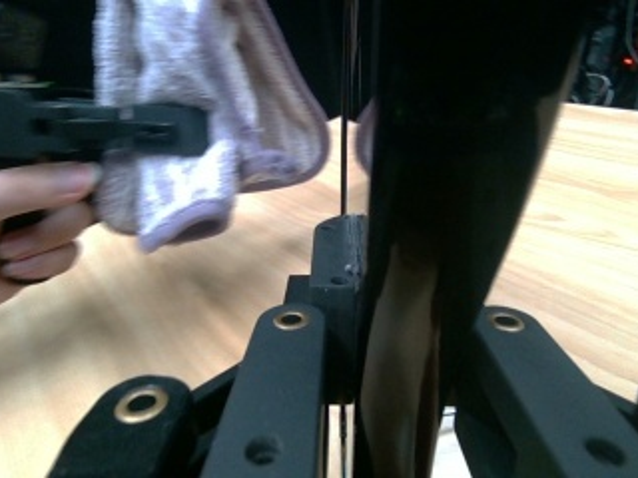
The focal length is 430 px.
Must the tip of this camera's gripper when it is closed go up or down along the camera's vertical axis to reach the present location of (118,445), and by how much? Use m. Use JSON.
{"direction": "down", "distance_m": 0.018}

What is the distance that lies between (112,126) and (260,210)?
0.643ft

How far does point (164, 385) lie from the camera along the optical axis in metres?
0.06

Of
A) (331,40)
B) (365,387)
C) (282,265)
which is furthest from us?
(331,40)

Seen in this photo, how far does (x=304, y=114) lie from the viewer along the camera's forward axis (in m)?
0.25

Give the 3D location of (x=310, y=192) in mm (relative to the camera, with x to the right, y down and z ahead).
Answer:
(-8, -44, 413)

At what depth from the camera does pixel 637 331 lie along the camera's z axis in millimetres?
212

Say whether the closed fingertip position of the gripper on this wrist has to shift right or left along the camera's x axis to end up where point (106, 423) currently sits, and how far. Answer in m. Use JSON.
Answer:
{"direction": "left", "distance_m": 0.040}

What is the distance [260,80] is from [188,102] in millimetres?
42

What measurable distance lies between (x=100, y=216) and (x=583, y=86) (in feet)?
5.85

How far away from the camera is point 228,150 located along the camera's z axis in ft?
0.74

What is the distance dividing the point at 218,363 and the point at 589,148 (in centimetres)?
36.8

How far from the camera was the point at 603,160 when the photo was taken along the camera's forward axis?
0.36 m

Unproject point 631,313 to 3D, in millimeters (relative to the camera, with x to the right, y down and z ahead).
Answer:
(166, 40, 222)

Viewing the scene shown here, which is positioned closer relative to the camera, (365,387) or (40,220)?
(365,387)

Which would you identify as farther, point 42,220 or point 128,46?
point 42,220

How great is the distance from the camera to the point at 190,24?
201 mm

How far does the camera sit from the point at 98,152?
8.93 inches

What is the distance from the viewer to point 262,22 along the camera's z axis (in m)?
0.22

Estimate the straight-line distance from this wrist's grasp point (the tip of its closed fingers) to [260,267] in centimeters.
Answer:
21.9

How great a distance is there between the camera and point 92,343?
0.29m

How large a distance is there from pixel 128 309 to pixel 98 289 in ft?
0.16

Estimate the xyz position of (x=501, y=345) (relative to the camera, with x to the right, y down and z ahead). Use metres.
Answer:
(0.029, 0.017, 0.067)

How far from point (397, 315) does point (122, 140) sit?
0.664 feet

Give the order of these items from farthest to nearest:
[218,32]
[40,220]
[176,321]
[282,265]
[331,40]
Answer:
[331,40] → [282,265] → [176,321] → [40,220] → [218,32]

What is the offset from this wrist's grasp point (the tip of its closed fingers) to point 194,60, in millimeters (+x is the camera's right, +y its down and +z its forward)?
(-73, -91, 95)

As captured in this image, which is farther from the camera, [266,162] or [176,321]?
[176,321]
